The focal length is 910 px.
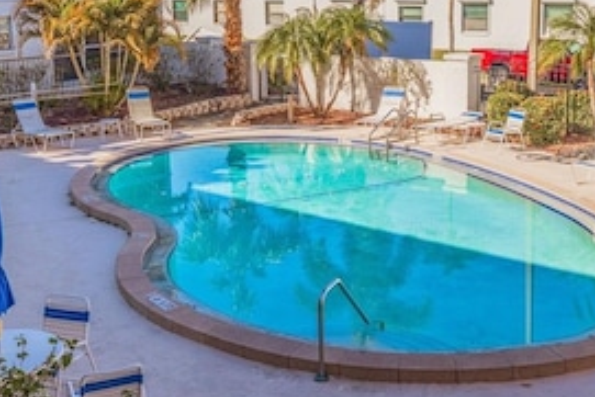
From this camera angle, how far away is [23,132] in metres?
21.1

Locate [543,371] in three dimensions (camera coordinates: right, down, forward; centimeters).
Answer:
(240, 168, 894)

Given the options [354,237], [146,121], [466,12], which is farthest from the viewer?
[466,12]

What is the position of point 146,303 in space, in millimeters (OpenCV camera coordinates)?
(-1767, 1223, 10797)

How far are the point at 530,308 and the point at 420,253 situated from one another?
8.05ft

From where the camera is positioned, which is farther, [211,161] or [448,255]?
[211,161]

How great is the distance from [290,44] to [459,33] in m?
16.0

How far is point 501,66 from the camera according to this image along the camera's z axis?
29.2m

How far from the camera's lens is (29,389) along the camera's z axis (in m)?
4.53

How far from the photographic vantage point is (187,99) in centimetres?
2572

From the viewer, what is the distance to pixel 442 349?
1051 centimetres

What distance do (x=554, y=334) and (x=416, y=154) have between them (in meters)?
9.28

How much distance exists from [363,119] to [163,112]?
5180mm

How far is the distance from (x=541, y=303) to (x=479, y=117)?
9662 mm

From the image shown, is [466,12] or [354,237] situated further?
[466,12]

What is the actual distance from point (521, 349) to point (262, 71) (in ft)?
57.2

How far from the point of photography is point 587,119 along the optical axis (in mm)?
19924

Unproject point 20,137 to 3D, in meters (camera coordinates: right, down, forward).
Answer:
(-6.43, -1.45, 21.29)

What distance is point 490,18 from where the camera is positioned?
35.3 meters

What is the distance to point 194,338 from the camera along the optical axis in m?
9.97

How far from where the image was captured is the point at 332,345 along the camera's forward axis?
10.2m

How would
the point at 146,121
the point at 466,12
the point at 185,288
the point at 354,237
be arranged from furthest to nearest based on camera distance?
the point at 466,12 → the point at 146,121 → the point at 354,237 → the point at 185,288

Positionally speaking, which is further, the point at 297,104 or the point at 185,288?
the point at 297,104
